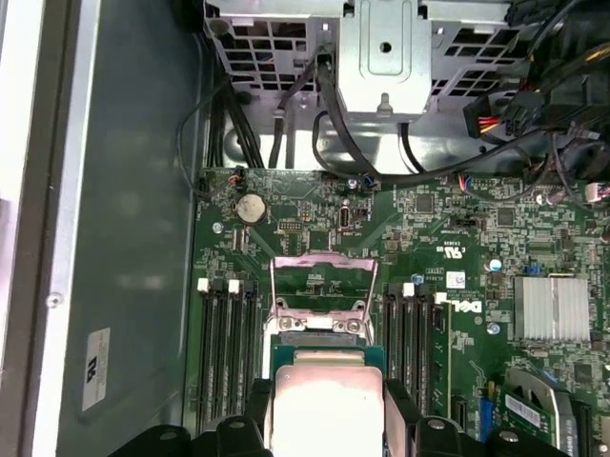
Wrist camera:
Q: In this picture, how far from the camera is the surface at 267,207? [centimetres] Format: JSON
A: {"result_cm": 27.0}
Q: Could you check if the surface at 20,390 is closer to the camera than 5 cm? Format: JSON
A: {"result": false}
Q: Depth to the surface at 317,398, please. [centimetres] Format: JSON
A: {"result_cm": 13.9}
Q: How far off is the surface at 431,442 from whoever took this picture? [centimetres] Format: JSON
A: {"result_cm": 9.6}
